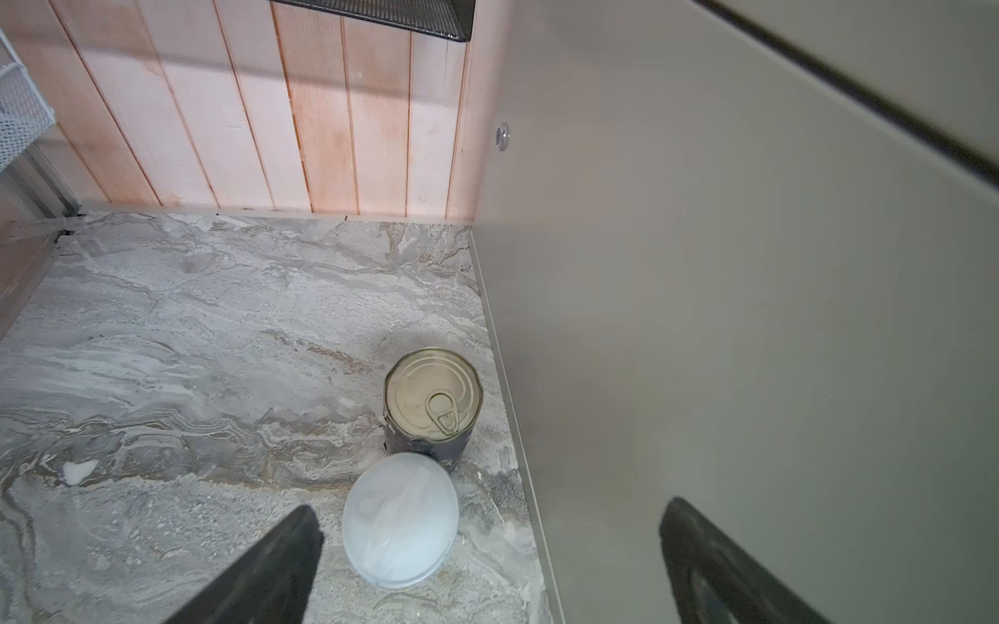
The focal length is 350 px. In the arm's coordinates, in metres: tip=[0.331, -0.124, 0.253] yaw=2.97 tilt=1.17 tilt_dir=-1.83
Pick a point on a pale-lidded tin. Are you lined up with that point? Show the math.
Pale-lidded tin: pixel (432, 382)
Where the gripper would land if lowered straight down: (428, 599)
Offset right in the picture ≈ -0.015 m
Offset up in the picture ≈ 0.118 m
Picture right, in the arm's axes = (cos(yaw), sin(yaw)) = (cos(2.97), sin(2.97)) = (-0.985, 0.171)
Picture up, in the arm's axes = (-sin(yaw), cos(yaw)) = (-0.171, -0.985)
Move = offset right × picture right + offset up × picture up = -0.015 × (-0.985, 0.171) + 0.118 × (-0.171, -0.985) = (-0.005, -0.119) m
Target = tip + move = (0.331, -0.124) + (-0.005, -0.119) = (0.326, -0.243) m
Distance to move = √((-0.005)² + (-0.119)²) = 0.119 m
Lined up (within 0.02 m)? 0.119 ≥ 0.02, so no
